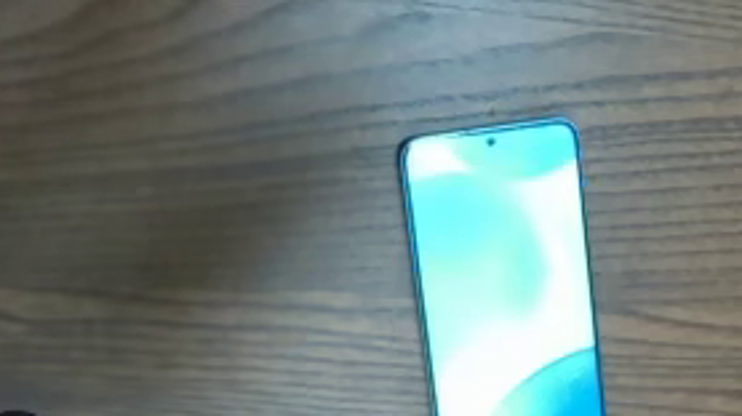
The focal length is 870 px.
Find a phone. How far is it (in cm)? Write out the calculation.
Pixel: (492, 180)
Opposite edges: (422, 318), (591, 297)
Apparent span = sqrt((591 - 422)**2 + (318 - 297)**2) = 170 px
Real span ~ 7.4 cm
Distance = focal length * real span / apparent span = 870 * 7.4 / 170 = 37.9 cm
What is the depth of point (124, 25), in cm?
33.2
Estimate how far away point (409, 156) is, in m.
0.353
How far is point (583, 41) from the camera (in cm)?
37.0
